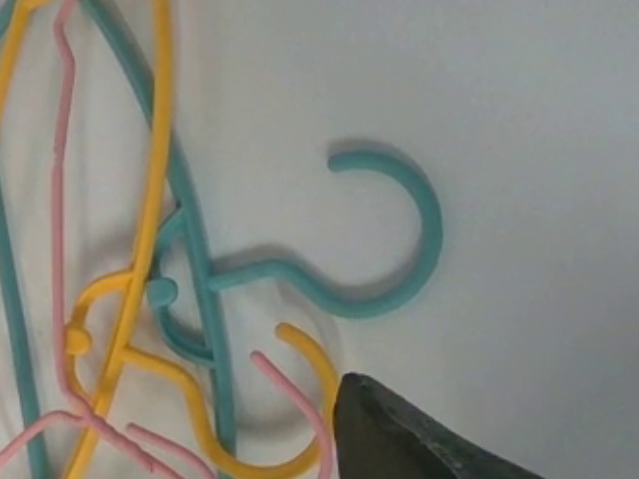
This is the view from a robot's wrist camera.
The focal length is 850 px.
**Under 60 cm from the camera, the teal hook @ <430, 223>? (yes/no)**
yes

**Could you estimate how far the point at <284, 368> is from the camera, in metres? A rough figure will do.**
0.31 m

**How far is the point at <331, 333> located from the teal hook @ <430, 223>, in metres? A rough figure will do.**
0.05 m

